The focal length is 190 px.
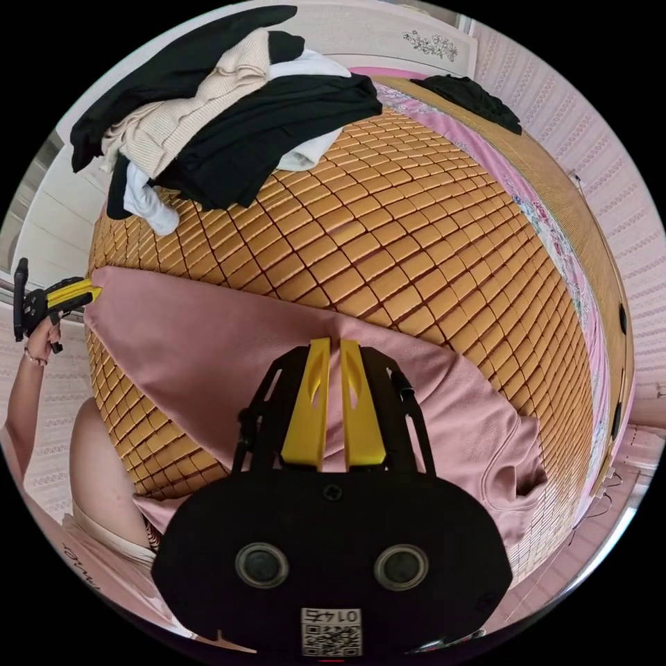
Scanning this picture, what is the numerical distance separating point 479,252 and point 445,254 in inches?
2.24

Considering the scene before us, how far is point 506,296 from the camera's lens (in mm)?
178

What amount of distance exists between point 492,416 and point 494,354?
0.222ft

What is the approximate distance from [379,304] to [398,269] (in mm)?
42

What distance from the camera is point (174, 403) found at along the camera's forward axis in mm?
157

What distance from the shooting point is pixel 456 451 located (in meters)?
0.154

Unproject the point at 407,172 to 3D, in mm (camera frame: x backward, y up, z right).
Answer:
(-191, 223, 98)

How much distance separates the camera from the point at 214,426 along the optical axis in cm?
15.6

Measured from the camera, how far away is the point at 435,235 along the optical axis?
181 mm

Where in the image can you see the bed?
(443, 235)

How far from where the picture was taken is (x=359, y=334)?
0.536 feet

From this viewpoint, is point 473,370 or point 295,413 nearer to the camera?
point 295,413

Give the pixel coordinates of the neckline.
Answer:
(513, 479)

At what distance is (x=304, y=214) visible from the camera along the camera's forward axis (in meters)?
0.182

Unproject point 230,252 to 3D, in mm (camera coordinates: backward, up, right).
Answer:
(-180, 94, -112)

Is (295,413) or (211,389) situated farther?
(211,389)

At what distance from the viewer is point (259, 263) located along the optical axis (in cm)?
17.8

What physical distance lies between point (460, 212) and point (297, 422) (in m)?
0.287

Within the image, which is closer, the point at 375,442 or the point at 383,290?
the point at 375,442
